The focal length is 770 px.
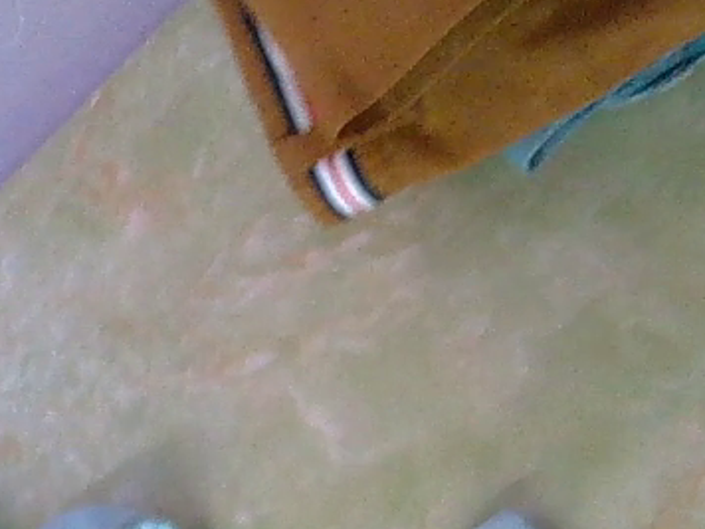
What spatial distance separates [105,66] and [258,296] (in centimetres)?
23.4

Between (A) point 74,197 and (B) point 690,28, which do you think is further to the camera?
(A) point 74,197

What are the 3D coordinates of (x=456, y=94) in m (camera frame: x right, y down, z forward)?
(0.032, -0.053, 0.250)

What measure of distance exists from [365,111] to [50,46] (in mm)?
307

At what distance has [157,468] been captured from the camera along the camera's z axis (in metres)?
0.36

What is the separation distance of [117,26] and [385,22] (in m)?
0.31

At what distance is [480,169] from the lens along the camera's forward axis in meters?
0.31

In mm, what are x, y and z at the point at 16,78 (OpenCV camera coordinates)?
(-213, -118, 488)

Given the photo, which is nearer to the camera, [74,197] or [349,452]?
[349,452]

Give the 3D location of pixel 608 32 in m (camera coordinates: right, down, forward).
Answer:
(0.071, -0.064, 0.225)

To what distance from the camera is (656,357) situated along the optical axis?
9.96 inches

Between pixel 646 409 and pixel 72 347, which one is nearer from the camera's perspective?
pixel 646 409

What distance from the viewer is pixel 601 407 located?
0.843 feet

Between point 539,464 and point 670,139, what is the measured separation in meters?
0.12

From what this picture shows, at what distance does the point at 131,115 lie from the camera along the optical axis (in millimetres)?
459

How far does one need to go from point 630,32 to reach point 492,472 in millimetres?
147

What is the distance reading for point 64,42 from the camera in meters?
0.48

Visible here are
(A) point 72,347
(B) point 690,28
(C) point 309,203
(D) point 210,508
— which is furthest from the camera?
(A) point 72,347

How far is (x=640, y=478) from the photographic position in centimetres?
24.3

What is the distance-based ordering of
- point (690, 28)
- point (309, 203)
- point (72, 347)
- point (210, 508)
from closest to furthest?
point (690, 28), point (309, 203), point (210, 508), point (72, 347)

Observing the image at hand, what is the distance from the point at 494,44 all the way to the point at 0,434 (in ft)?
1.17

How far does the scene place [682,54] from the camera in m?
0.26

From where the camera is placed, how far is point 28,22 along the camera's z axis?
0.46 meters
